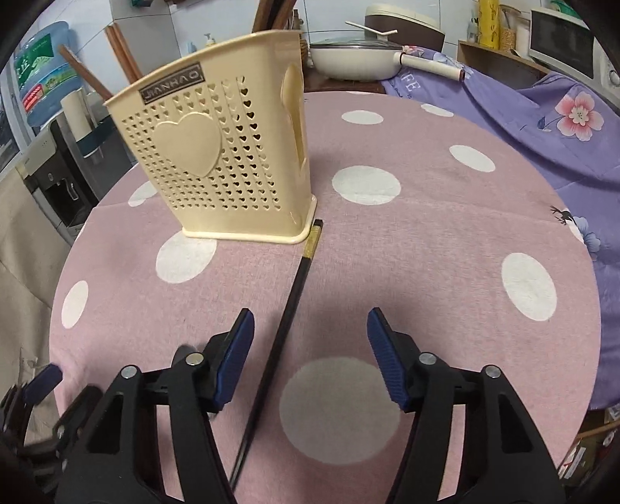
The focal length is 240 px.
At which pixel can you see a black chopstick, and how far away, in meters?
(287, 318), 0.156 meters

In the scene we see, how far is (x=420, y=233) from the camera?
18.9 cm

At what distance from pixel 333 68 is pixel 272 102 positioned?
0.605m

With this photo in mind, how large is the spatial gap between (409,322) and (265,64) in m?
0.173

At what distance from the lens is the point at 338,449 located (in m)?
0.099

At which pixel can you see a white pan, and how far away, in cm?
[357,58], 47.0 cm

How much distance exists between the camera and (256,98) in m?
0.104

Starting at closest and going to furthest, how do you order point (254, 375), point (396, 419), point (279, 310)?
point (396, 419) < point (254, 375) < point (279, 310)

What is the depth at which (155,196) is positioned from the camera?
0.939ft

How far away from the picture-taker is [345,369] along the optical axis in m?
0.131

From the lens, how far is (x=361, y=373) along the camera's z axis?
128mm

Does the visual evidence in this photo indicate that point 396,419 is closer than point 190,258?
Yes

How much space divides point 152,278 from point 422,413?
23.5 centimetres

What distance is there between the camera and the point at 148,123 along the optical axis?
11.9cm

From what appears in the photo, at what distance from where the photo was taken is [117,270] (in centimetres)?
20.7

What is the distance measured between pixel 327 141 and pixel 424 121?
0.642ft

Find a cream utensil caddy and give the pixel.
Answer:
(221, 155)

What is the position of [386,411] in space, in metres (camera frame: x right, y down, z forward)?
(0.045, 0.094, 0.111)

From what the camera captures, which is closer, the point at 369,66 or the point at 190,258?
the point at 190,258

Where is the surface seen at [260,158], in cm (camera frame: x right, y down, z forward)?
(-3.0, -5.7, 13.7)
